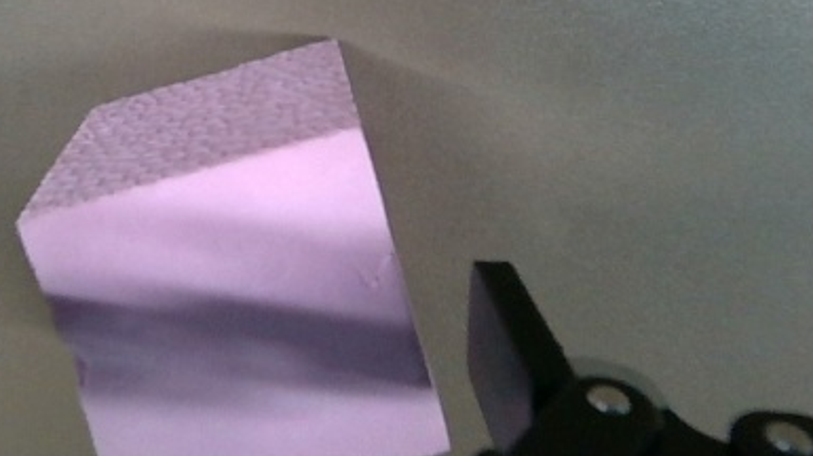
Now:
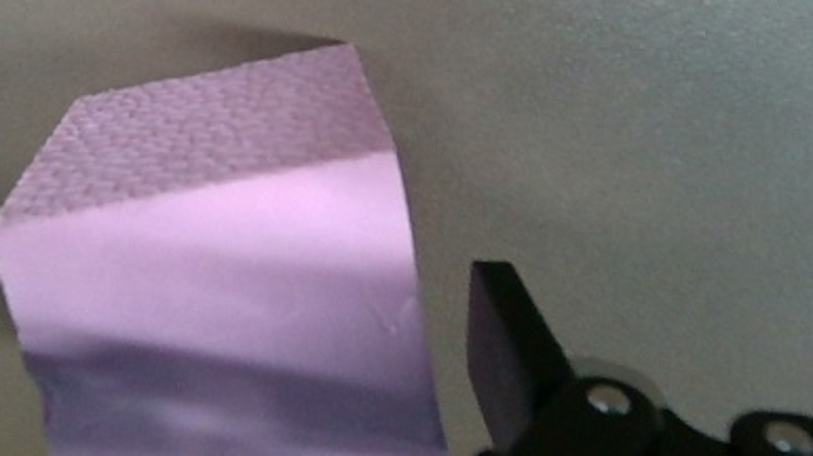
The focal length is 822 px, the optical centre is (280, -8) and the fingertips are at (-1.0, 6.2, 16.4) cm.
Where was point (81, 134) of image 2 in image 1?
[96, 137]
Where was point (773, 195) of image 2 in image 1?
[744, 149]
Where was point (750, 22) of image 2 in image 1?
out of view
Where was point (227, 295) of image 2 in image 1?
[226, 264]
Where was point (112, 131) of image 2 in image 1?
[123, 133]
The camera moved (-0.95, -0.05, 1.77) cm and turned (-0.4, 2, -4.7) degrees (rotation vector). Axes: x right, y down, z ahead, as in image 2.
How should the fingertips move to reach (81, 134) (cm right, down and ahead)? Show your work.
In image 1: (96, 137)
Lens distortion: small
With the camera's turn undone = (96, 137) rotated by (0.4, -2, 4.7) degrees = (55, 115)
Shift in x = 55 - 81 = -26 px
Pixels from centre = 55 - 280 = -225 px
Depth = (focal length × move right - pixels from centre × move ahead) / shift = (822 × (-0.95) - (-225) × 1.77) / (-26) = (-780.9 - (-398.25)) / (-26) = -382.65 / (-26) = 14.7 cm
Right of the camera = (x - centre x) × depth / focal length = (81 - 280) × 14.7 / 822 = -3.6 cm
Down from the camera = (y - centre y) × depth / focal length = (134 - (-8)) × 14.7 / 822 = 2.5 cm
From the fingertips = (right, down, depth) - fingertips = (-3.6, 2.5, 14.7) - (-1.0, 6.2, 16.4) = (-2.6, -3.7, -1.7) cm
Between the fingers? no
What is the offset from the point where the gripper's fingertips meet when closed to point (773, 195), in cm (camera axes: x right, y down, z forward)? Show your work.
In image 1: (744, 149)
Lens distortion: small
With the camera's turn undone = (744, 149) rotated by (0.4, -2, 4.7) degrees = (692, 176)
Shift in x = 692 - 773 = -81 px
Pixels from centre = 692 - 280 = 412 px
Depth = (focal length × move right - pixels from centre × move ahead) / shift = (822 × (-0.95) - 412 × 1.77) / (-81) = (-780.9 - 729.24) / (-81) = -1510.14 / (-81) = 18.6 cm
Right of the camera ≈ 11.3 cm
Down from the camera ≈ 4.7 cm
From the fingertips = (right, down, depth) - fingertips = (11.3, 4.7, 18.6) - (-1.0, 6.2, 16.4) = (12.3, -1.5, 2.2) cm
Between the fingers? no
